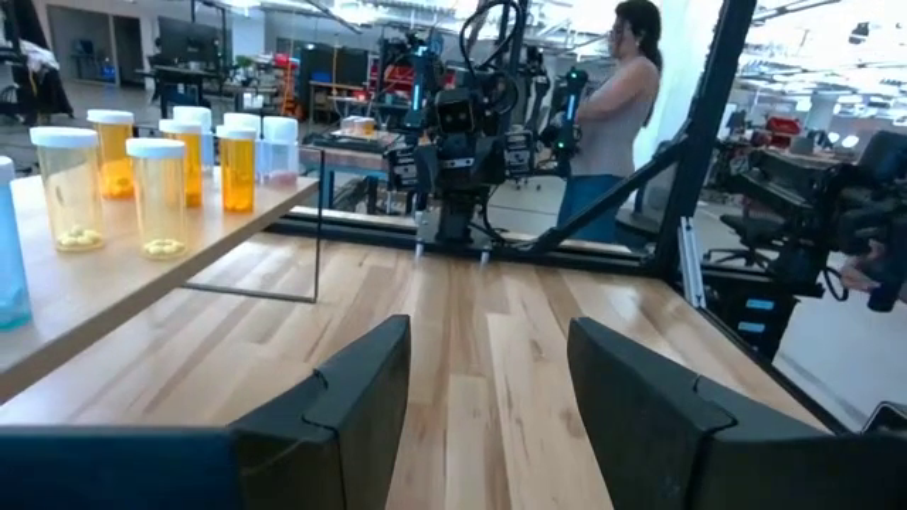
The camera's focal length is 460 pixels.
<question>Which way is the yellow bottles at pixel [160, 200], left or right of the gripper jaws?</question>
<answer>left</answer>
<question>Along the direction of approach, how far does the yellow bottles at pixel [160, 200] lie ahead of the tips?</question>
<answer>around 5.4 inches</answer>
